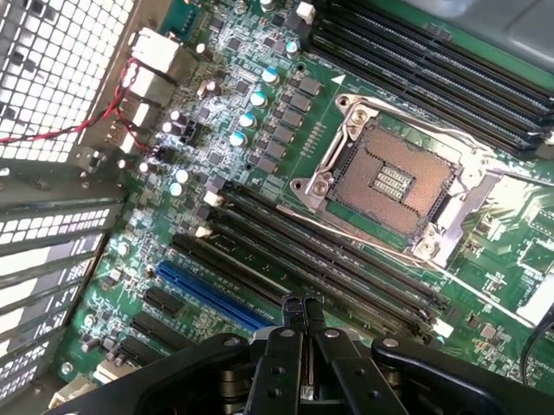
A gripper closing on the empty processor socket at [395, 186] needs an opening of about 6 centimetres.
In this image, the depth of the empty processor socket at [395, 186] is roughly 20 centimetres.
